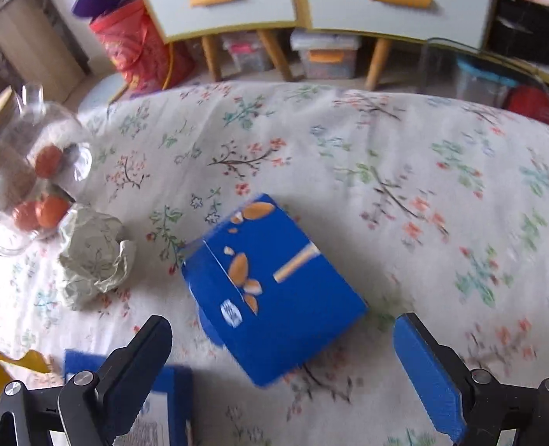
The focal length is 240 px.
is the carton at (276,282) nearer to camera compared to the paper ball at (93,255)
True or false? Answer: True.
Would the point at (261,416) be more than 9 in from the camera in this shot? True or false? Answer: False.
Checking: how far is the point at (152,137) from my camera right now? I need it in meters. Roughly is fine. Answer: It's about 0.22 m away.
